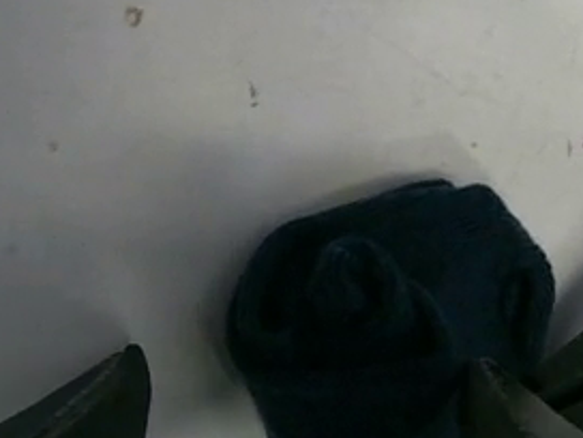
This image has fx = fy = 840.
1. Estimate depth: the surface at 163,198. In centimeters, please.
about 14.4 centimeters
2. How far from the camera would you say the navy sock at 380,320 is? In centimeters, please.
about 15.4 centimeters
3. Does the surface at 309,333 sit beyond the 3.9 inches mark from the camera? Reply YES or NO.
YES
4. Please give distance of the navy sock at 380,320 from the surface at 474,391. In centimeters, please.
about 2.9 centimeters
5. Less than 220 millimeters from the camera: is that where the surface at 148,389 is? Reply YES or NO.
YES
